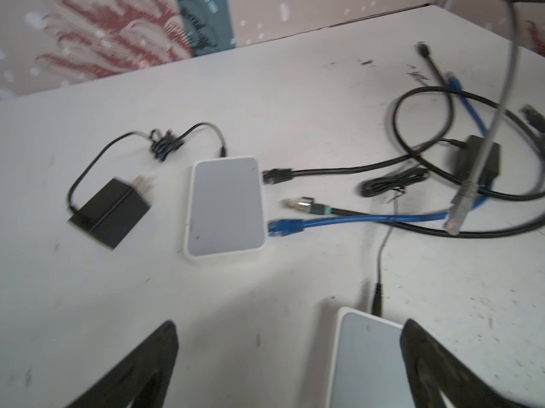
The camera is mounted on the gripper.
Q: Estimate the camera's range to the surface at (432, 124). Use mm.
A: It's roughly 306 millimetres from the lens.
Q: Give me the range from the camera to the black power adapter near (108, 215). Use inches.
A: Around 8.0 inches.
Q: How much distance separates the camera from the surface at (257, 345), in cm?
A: Roughly 17.7 centimetres.
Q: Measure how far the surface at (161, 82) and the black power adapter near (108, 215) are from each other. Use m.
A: Roughly 0.248 metres in a straight line.
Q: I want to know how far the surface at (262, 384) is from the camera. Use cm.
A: 16.4 centimetres.
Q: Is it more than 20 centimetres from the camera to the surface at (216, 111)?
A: Yes.
